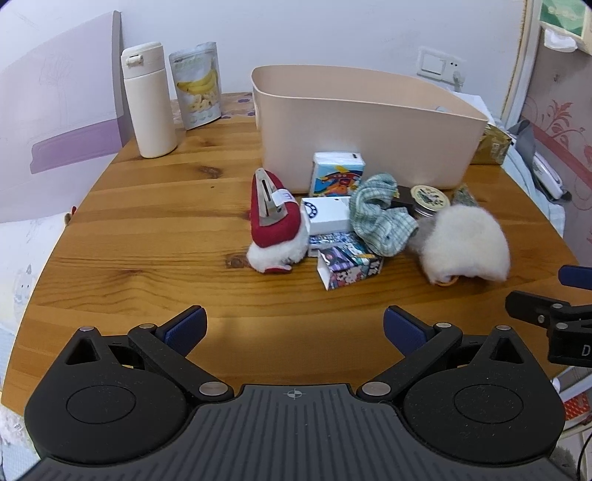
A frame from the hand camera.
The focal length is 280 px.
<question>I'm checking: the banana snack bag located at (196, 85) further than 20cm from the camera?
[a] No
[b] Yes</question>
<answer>[b]</answer>
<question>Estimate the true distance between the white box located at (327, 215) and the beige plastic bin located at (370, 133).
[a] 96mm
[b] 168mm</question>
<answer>[a]</answer>
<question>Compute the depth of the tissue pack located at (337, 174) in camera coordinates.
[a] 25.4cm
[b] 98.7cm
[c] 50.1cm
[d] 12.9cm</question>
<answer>[a]</answer>
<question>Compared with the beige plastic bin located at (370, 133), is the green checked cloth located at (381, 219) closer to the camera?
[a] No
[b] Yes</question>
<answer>[b]</answer>
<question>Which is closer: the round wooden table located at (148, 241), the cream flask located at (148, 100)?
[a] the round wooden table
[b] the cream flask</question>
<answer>[a]</answer>
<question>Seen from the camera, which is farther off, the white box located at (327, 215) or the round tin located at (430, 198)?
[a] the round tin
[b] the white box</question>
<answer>[a]</answer>
